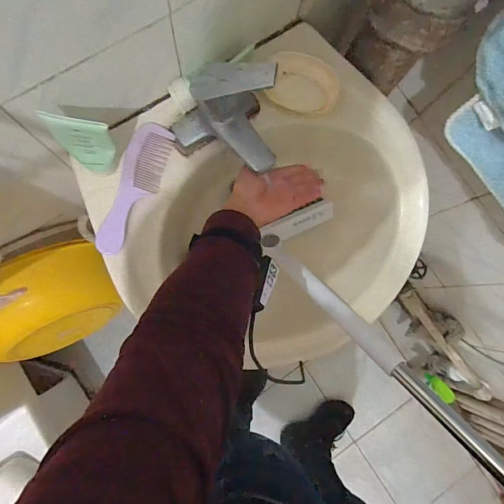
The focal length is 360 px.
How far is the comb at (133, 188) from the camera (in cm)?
49.4
